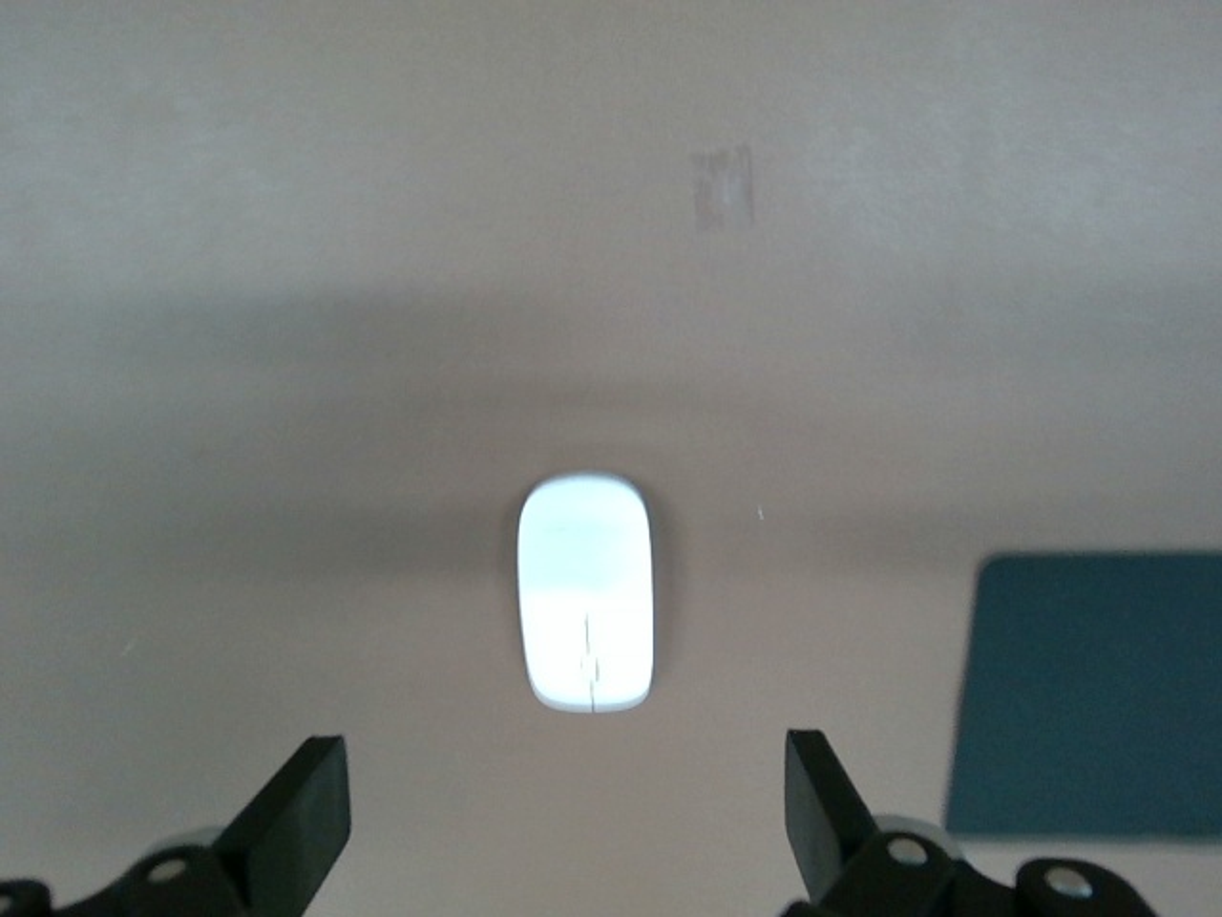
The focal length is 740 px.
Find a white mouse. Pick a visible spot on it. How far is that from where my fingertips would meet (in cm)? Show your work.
Where the fingertips would meet: at (570, 746), depth: about 16.4 cm
White mouse: at (583, 526), depth: about 32.3 cm
Ahead = object depth - fingertip depth = 32.3 - 16.4 = 15.9 cm
Right of the fingertips: about -0.4 cm
Down from the fingertips: about -3.6 cm
Total distance = sqrt(ahead^2 + right^2 + down^2) = sqrt(15.9^2 + (-0.4)^2 + (-3.6)^2) = 16.3 cm
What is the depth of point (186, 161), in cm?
29.0
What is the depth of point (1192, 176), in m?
0.283
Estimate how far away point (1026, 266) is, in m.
0.294
